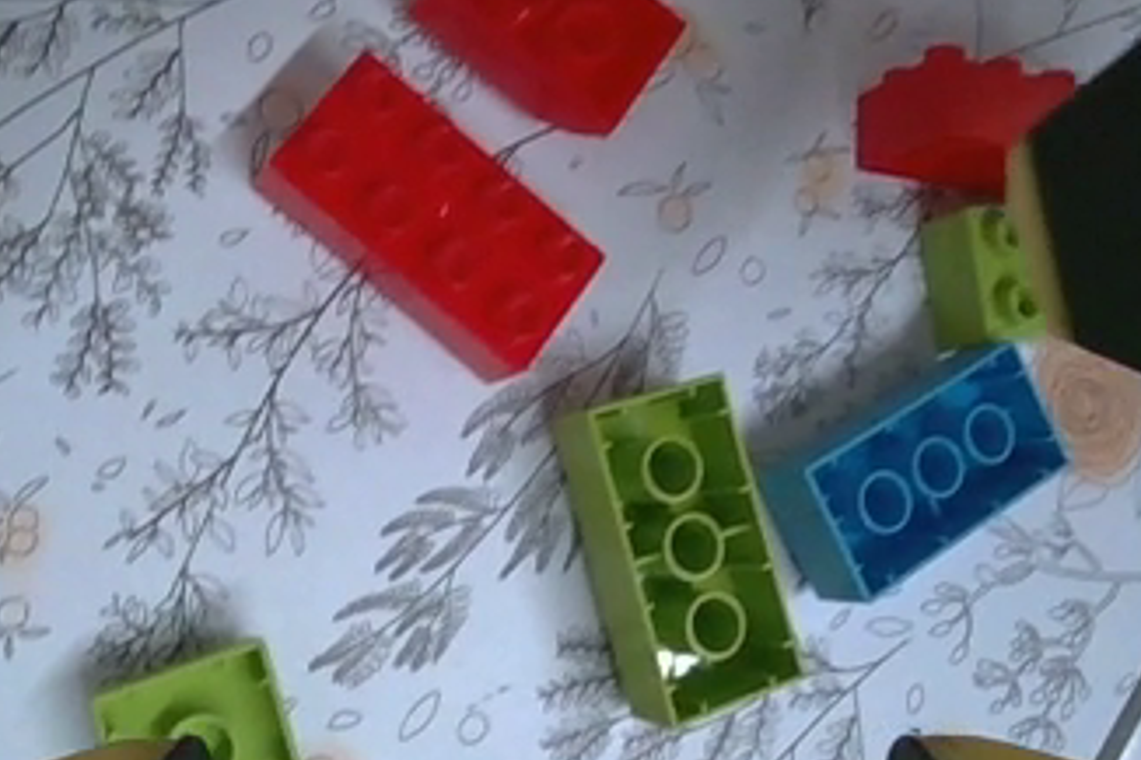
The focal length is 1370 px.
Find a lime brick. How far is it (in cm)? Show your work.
Position in the image: (677, 551)
Edges: (638, 398), (723, 709)
Span in the image = sqrt((723 - 638)^2 + (709 - 398)^2) = 322 px
Real span: about 6.3 cm
Depth = focal length * real span / span in the image = 1370 * 6.3 / 322 = 26.8 cm
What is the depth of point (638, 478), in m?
0.269
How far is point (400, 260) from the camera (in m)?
0.261
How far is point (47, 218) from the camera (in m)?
0.257
